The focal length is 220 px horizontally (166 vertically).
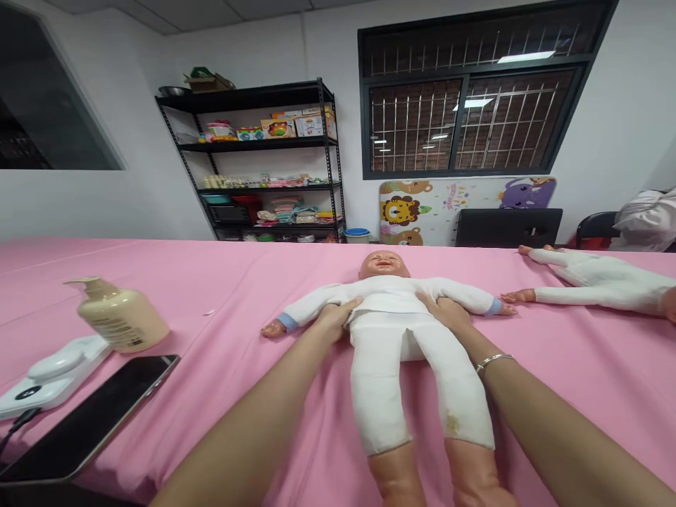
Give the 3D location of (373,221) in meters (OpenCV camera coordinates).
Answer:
(0.369, -0.434, 2.280)

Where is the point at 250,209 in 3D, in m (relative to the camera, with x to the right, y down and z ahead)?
(-0.938, -0.628, 2.532)

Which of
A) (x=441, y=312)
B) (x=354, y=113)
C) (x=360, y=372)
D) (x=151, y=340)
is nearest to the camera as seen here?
(x=360, y=372)

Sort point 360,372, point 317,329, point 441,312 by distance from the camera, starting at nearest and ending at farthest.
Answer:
point 360,372 < point 317,329 < point 441,312

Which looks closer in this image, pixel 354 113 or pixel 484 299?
pixel 484 299

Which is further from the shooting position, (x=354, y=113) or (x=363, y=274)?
(x=354, y=113)

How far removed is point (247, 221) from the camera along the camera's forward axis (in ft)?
8.430

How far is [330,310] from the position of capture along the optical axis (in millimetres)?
393

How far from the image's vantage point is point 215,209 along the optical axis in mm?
2606

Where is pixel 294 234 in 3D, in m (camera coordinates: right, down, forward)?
(-0.465, -0.267, 2.487)

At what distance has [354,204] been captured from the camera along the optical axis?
2.294 meters

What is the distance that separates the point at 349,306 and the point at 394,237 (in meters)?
2.059

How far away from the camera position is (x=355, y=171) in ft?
7.055

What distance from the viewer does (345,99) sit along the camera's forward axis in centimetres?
189.5

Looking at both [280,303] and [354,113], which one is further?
[354,113]

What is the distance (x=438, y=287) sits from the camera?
1.373 feet

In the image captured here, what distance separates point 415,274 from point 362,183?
6.061 ft

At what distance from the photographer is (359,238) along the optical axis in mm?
2173

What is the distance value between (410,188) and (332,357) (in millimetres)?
2186

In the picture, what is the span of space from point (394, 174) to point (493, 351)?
7.234 ft

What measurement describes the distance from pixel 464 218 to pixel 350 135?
1.554 meters

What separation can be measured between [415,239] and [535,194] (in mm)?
1306

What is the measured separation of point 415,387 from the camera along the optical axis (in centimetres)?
28.7
